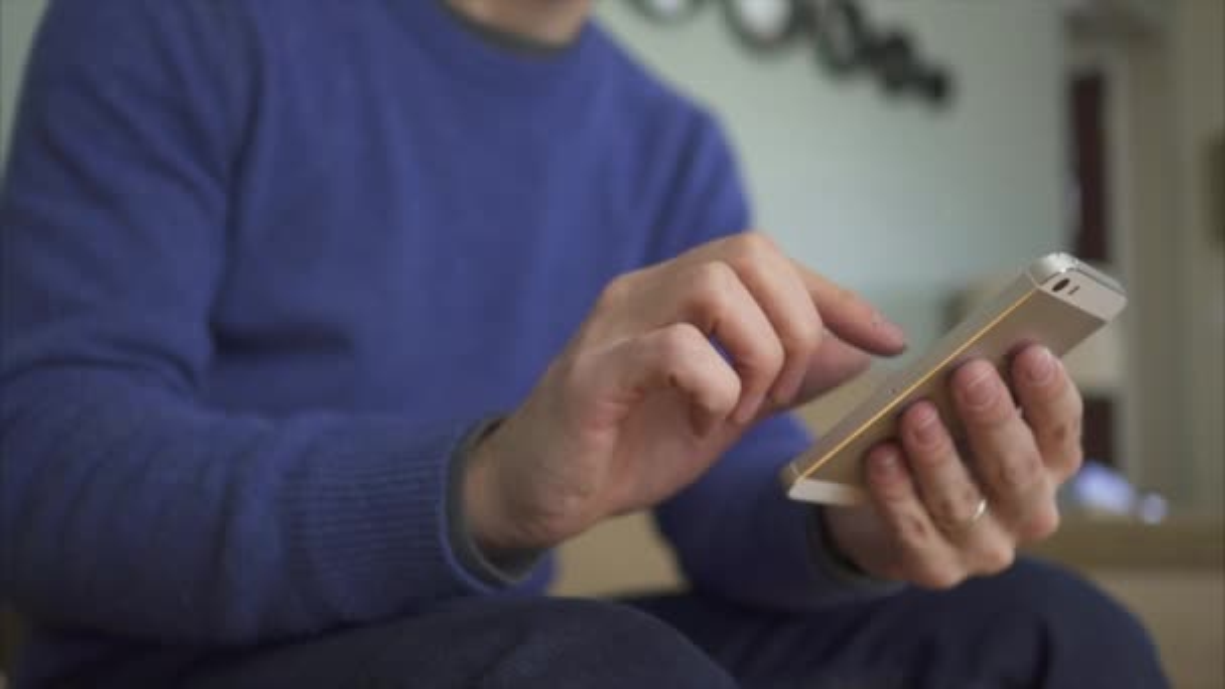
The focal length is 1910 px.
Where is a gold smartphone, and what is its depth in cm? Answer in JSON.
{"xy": [984, 335], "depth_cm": 64.1}
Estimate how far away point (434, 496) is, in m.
0.664
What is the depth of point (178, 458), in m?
0.685
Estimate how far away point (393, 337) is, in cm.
87.3
